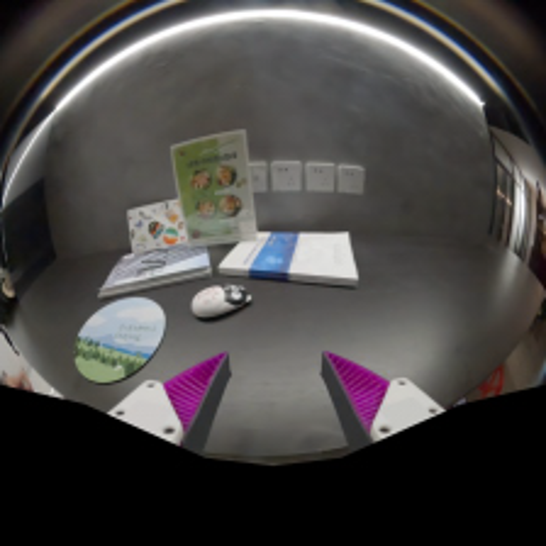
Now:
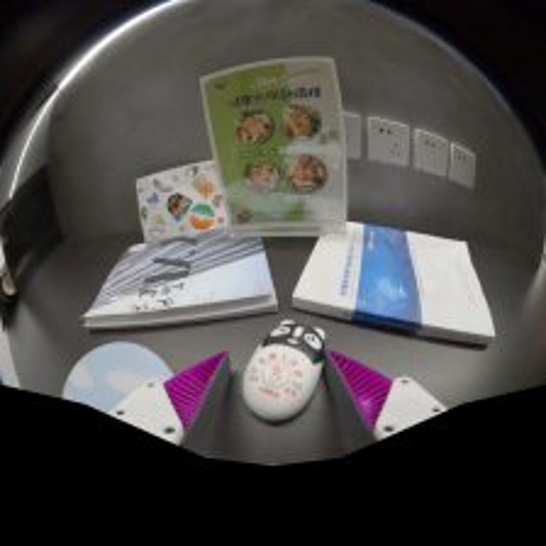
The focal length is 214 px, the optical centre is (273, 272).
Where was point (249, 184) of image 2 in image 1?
[199, 214]
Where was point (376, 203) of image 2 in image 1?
[281, 219]
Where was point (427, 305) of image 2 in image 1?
[296, 265]
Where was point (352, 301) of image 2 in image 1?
[248, 266]
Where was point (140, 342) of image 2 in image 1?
[137, 297]
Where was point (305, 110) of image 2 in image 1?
[228, 168]
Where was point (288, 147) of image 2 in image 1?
[219, 191]
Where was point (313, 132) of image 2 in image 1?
[232, 181]
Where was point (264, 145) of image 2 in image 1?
[206, 190]
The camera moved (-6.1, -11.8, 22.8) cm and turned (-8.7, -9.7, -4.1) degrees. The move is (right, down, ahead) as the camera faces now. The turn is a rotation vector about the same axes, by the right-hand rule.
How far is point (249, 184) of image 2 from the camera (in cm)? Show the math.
Match in image 1: (199, 214)
Lens distortion: too large to triangulate
Depth ≈ 33.0 cm
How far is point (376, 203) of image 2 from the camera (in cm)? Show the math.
Match in image 1: (281, 219)
Lens distortion: too large to triangulate
Depth ≈ 38.0 cm
